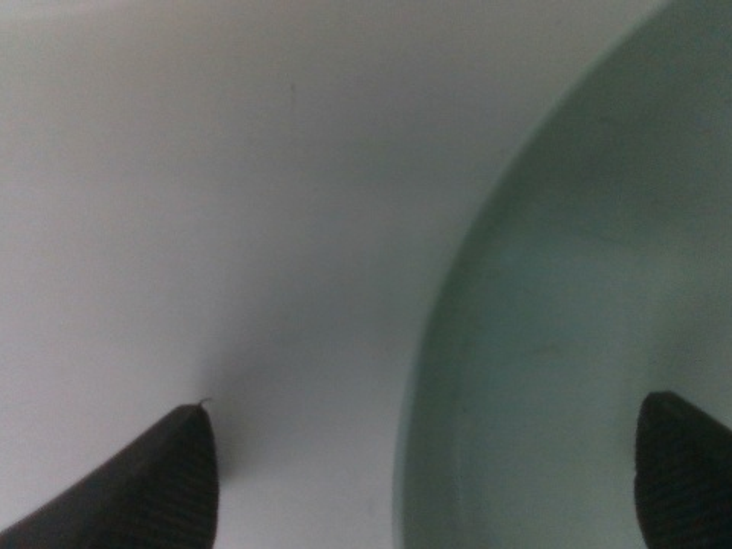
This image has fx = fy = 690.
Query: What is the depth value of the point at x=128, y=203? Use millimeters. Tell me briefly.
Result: I'd say 112 millimetres.
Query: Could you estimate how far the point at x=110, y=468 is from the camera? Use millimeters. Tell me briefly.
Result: Maybe 96 millimetres.
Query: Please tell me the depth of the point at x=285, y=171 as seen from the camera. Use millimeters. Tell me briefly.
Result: Somewhere near 112 millimetres.
